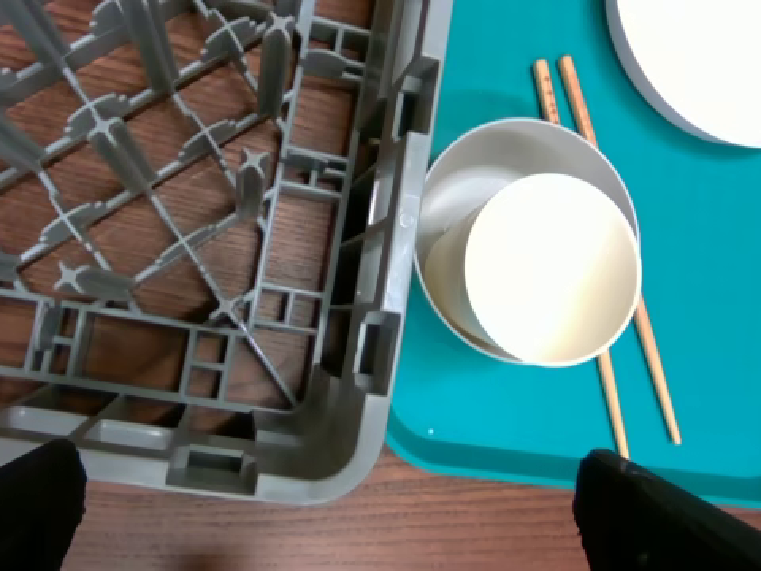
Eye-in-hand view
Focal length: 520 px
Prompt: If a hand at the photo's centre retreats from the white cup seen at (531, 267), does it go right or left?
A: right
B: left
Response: B

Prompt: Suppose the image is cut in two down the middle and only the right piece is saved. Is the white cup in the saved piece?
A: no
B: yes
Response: B

